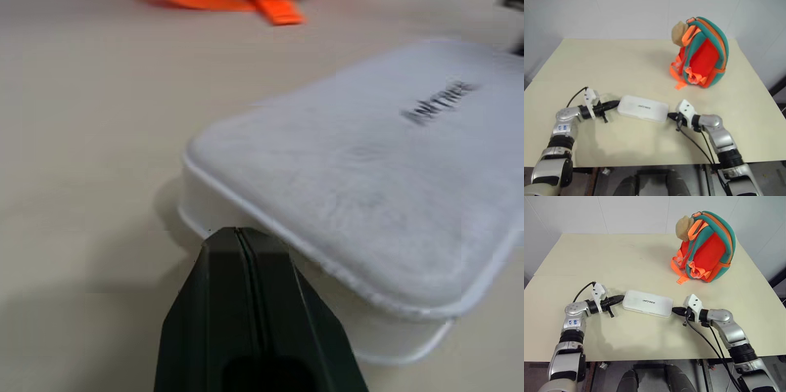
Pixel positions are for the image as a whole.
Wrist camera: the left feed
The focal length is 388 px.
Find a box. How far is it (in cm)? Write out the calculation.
Position in the image: (358, 176)
Opposite edges: (268, 99), (510, 252)
Span in pixels = sqrt((510 - 268)^2 + (252 - 99)^2) = 286 px
Real span ≈ 8.3 cm
Distance = focal length * real span / span in pixels = 388 * 8.3 / 286 = 11.3 cm
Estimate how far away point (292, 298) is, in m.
0.066
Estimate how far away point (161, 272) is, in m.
0.119
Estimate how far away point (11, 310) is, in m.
0.111
